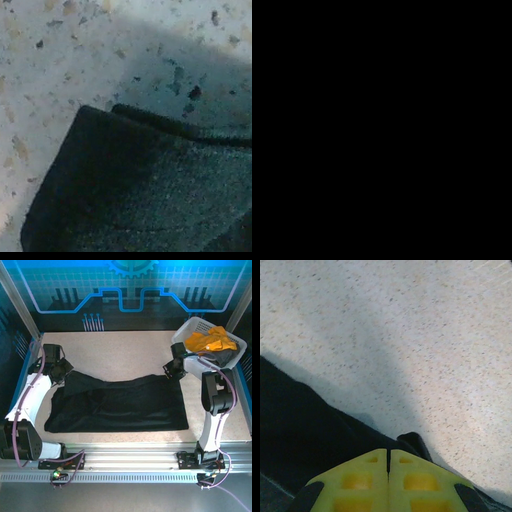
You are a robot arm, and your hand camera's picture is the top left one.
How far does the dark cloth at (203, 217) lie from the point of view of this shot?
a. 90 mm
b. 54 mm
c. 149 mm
a
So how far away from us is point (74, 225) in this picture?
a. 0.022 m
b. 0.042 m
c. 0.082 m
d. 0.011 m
c
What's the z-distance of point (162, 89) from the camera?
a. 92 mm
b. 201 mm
a
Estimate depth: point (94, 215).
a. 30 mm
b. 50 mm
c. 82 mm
c
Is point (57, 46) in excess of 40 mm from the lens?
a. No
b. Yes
b
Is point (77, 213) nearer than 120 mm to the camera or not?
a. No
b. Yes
b
